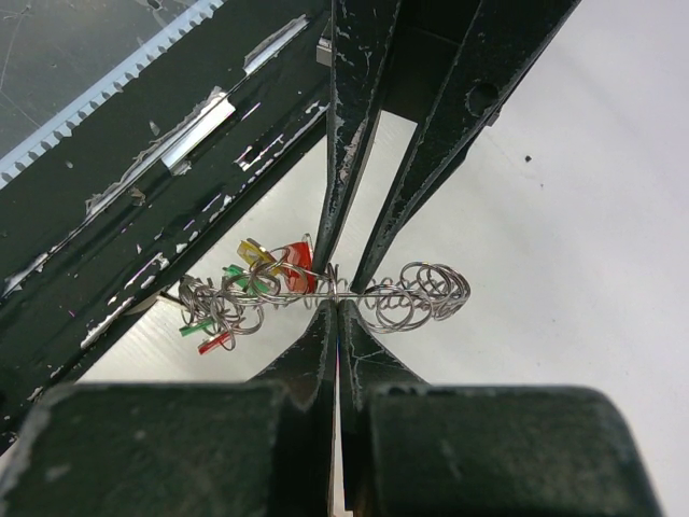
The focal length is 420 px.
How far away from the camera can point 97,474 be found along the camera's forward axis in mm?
30

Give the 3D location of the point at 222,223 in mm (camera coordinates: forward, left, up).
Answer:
(321, 93, 28)

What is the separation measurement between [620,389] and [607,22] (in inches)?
14.83

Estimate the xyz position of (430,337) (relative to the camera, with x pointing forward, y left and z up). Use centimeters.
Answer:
(35.8, -7.3, -6.6)

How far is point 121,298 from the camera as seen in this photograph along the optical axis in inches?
11.70

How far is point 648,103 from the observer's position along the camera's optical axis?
1.449 ft

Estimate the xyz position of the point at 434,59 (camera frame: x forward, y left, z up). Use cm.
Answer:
(11.7, -2.5, 5.6)

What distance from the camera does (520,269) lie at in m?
0.386

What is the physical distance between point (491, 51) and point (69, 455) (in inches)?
4.66

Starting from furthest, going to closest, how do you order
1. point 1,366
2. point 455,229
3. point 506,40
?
point 455,229 > point 1,366 > point 506,40

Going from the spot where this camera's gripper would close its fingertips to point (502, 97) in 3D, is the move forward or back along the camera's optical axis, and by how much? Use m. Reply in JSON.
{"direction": "back", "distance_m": 0.034}

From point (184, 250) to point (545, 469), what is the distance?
12.29 inches

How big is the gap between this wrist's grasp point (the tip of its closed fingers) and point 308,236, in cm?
17.9

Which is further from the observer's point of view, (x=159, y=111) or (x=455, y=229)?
(x=455, y=229)

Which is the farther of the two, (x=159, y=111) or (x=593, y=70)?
(x=593, y=70)

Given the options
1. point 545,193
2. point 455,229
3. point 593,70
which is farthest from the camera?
point 593,70

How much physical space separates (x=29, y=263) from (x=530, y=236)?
0.403m

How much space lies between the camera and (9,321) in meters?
0.277

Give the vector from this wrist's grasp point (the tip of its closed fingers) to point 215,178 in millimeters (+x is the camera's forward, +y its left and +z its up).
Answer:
(171, 96, 79)

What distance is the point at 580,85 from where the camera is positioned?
42.0cm

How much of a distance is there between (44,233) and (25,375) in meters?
0.096

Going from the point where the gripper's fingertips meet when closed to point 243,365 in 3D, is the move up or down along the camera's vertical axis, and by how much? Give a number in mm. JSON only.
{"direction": "down", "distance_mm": 63}

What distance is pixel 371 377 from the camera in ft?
0.264

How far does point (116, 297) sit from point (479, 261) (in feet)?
0.967

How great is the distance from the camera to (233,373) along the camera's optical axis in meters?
0.315

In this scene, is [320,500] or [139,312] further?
[139,312]

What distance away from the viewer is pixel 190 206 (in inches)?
12.36
